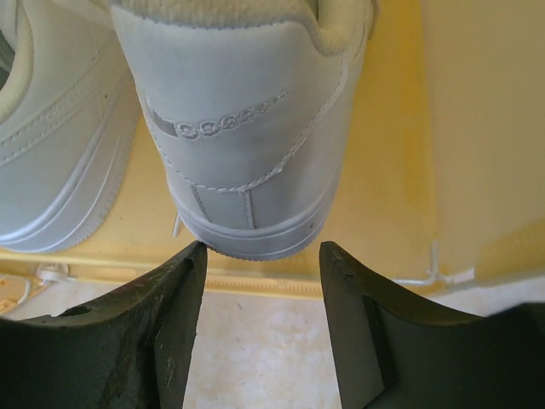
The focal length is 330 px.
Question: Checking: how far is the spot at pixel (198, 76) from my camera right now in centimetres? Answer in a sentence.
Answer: The picture puts the spot at pixel (198, 76) at a depth of 7.2 cm.

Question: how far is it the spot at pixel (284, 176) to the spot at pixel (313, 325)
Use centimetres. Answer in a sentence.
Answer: Measured point to point, the spot at pixel (284, 176) and the spot at pixel (313, 325) are 25.2 cm apart.

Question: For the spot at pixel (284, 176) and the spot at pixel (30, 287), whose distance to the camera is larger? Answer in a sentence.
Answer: Of the spot at pixel (284, 176) and the spot at pixel (30, 287), the one sitting further away is the spot at pixel (30, 287).

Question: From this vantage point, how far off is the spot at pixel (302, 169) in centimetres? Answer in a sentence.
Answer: Relative to the camera, the spot at pixel (302, 169) sits at a depth of 10.5 cm.

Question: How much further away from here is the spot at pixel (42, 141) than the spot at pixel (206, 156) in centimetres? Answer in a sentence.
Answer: Relative to the camera, the spot at pixel (42, 141) is deeper than the spot at pixel (206, 156) by 6.1 cm.

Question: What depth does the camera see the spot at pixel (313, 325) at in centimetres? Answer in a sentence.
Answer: The picture puts the spot at pixel (313, 325) at a depth of 32.1 cm.

